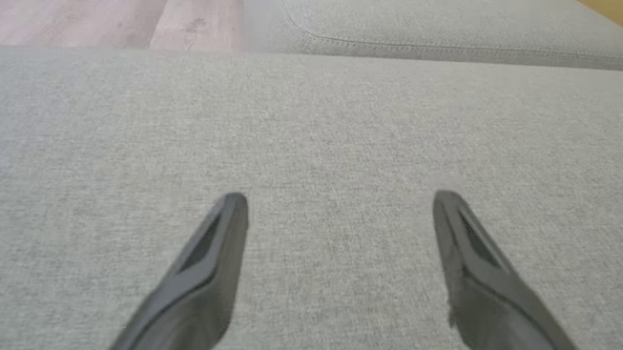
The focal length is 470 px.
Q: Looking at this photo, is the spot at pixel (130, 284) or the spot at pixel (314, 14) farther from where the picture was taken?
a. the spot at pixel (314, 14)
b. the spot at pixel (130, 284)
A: a. the spot at pixel (314, 14)
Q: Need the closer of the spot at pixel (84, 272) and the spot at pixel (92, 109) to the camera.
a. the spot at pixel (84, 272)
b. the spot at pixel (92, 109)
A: a. the spot at pixel (84, 272)
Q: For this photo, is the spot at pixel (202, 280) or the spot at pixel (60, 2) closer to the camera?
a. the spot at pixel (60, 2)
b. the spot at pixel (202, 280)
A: b. the spot at pixel (202, 280)
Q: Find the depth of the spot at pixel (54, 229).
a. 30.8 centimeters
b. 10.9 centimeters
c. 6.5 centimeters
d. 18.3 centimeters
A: d. 18.3 centimeters
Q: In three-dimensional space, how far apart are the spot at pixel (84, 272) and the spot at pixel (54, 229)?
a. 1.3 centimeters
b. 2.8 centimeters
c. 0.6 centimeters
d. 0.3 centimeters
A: b. 2.8 centimeters
